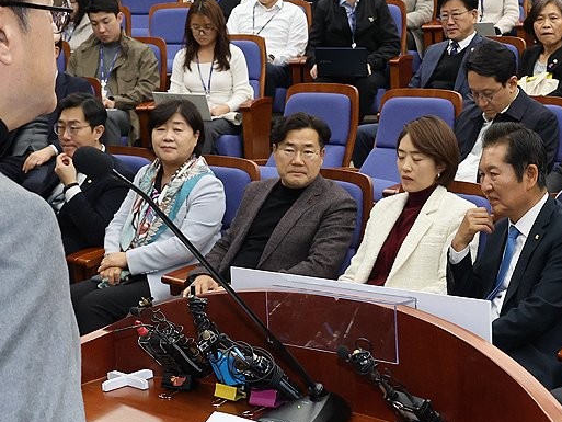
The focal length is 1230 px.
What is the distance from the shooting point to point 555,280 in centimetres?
297

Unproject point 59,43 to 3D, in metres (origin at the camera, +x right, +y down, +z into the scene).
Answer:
(-1.23, -0.93, 7.00)

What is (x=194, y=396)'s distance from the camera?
73.4 inches

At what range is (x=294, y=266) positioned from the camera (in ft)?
12.2

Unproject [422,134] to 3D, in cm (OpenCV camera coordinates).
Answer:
(40, -22, 345)

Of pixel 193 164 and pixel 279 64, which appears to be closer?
pixel 193 164

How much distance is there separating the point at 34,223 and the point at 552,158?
368cm

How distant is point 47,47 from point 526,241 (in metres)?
2.19

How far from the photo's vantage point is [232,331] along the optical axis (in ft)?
6.35

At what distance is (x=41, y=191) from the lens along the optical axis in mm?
5019

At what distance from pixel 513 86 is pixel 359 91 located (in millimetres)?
2041

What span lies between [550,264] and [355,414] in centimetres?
139

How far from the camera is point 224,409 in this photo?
179cm

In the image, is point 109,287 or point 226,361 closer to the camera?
point 226,361

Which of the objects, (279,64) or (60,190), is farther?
(279,64)

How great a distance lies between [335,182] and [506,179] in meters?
0.91

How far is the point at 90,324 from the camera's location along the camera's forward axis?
4108mm

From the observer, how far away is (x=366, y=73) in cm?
648

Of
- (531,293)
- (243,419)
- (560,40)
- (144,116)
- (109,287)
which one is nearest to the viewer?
(243,419)

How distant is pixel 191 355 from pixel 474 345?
19.6 inches

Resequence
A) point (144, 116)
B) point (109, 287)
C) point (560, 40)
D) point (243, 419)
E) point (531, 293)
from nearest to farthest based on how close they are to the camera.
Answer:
point (243, 419) < point (531, 293) < point (109, 287) < point (560, 40) < point (144, 116)

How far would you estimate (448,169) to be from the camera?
3500 millimetres

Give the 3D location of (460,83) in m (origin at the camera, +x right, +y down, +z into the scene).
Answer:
(0.79, -0.56, 5.40)
